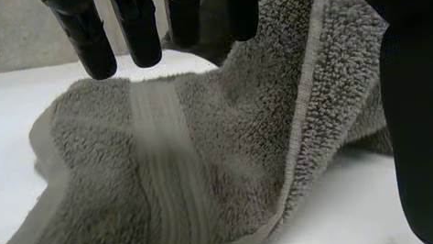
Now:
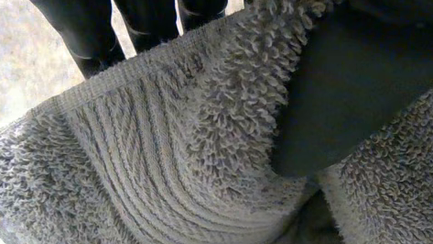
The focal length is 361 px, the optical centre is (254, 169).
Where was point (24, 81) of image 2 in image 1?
out of view
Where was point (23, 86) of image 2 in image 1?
out of view
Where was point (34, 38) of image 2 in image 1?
out of view
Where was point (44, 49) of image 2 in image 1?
out of view
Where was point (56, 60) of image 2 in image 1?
out of view
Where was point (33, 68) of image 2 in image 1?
out of view
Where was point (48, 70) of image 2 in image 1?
out of view
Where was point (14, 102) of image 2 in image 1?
out of view
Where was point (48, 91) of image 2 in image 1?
out of view
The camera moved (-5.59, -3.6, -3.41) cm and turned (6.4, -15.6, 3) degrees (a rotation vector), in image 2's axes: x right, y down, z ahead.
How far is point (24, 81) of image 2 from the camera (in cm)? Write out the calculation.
In image 1: out of view, so can't triangulate
Depth by eye ≈ 64.5 cm
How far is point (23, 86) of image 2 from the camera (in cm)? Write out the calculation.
In image 1: out of view, so can't triangulate
Depth by eye ≈ 64.7 cm
